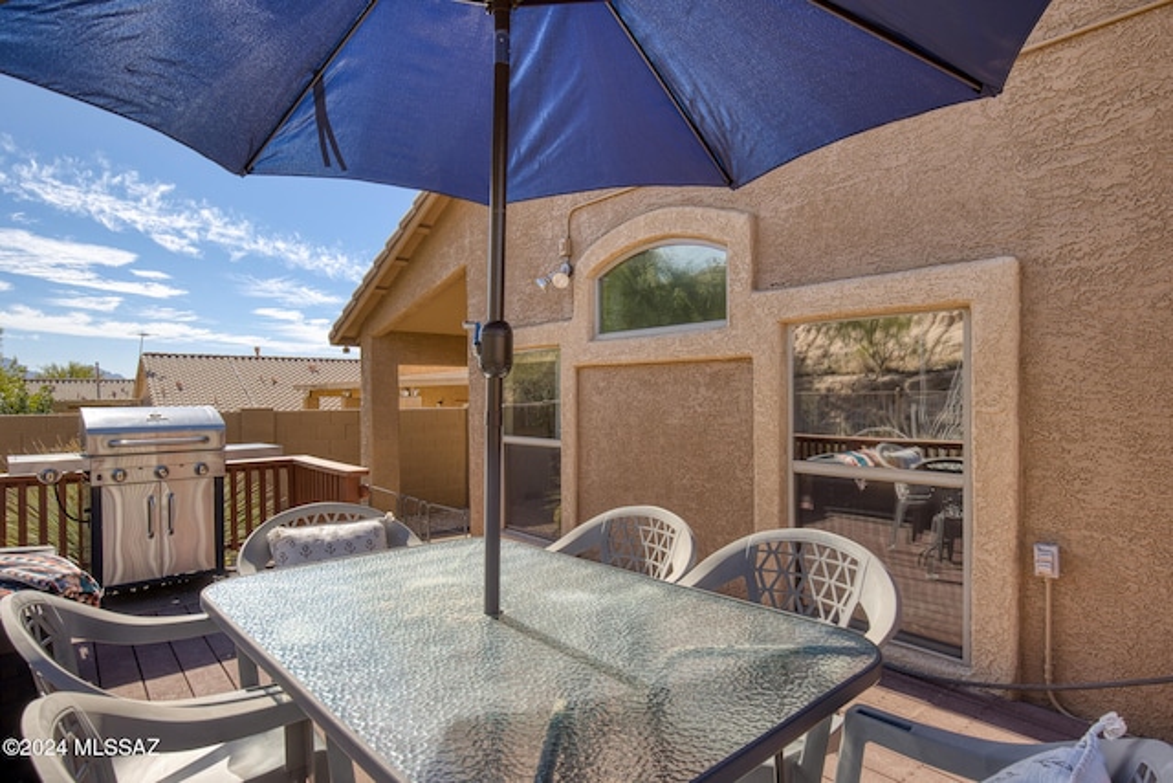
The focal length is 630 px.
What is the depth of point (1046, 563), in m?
3.00
